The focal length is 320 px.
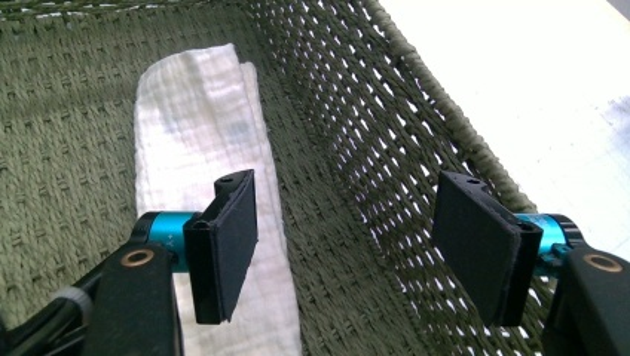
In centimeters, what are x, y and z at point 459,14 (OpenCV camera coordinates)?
(17.4, -19.9, 38.7)

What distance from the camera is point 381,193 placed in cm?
19.1

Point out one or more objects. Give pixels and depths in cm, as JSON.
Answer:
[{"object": "folded white cloth", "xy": [198, 126], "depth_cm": 20.1}, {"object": "green woven basket", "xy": [372, 110], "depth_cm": 17.2}]

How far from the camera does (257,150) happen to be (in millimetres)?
203

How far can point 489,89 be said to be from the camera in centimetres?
33.6

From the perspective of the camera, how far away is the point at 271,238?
7.27 inches

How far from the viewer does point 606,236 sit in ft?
0.93

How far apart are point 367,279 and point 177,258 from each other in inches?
6.01

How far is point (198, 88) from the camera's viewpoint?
7.62 inches

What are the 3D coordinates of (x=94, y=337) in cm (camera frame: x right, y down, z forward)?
(-3.3, 2.4, 4.8)

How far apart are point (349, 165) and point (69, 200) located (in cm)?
16.9

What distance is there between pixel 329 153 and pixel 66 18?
222 mm

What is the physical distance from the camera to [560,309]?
0.07 meters

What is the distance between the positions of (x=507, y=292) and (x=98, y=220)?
203 mm

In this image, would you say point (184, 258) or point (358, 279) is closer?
point (184, 258)

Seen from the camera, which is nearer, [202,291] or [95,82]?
[202,291]

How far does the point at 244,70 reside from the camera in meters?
0.21

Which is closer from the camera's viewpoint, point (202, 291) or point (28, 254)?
point (202, 291)
